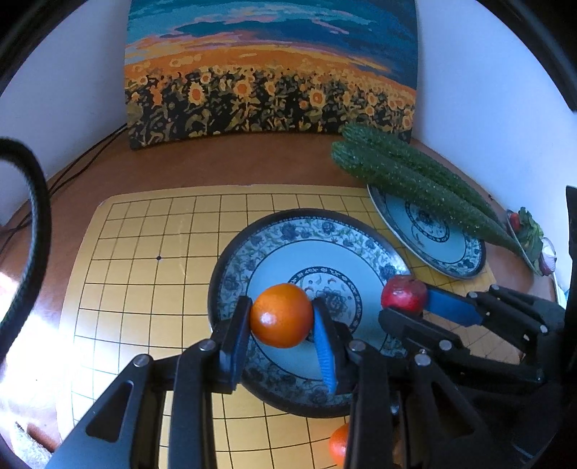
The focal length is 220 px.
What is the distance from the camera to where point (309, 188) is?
0.216 m

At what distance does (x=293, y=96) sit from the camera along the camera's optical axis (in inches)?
10.27

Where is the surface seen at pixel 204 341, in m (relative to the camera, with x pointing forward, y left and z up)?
(0.078, 0.029, -0.038)

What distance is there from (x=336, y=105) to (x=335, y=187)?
0.167 m

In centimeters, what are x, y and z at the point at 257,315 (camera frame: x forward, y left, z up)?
(10.3, 1.0, -3.4)

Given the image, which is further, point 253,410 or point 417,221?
point 417,221

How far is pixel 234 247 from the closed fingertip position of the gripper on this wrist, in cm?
4.7

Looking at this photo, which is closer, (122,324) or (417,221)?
(122,324)

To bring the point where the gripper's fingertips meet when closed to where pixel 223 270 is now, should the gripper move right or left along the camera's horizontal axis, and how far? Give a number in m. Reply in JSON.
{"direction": "left", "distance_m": 0.035}

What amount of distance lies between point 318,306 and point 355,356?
0.040m

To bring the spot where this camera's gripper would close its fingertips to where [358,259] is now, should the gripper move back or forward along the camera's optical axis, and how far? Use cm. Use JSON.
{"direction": "forward", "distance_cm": 3.5}

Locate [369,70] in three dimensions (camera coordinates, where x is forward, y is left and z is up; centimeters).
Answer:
(25.1, -14.6, 28.5)

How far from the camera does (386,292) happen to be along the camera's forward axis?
123mm

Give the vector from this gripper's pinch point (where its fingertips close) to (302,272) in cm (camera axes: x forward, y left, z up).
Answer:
(2.3, -1.7, 1.6)

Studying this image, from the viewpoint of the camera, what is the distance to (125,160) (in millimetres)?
225

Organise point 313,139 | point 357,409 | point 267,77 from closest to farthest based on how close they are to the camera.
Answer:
point 357,409 → point 267,77 → point 313,139

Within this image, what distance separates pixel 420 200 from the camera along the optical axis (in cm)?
17.7

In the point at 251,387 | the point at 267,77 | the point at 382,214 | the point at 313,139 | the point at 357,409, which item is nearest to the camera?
the point at 357,409

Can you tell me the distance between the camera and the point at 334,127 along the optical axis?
0.993ft

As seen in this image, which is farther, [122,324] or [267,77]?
[267,77]

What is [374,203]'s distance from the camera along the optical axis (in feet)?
0.605

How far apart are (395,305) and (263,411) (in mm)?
99

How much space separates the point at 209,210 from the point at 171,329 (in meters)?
0.104

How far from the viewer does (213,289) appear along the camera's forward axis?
0.413ft

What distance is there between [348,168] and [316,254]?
0.289ft

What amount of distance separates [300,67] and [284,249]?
265 mm

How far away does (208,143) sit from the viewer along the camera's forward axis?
256 millimetres
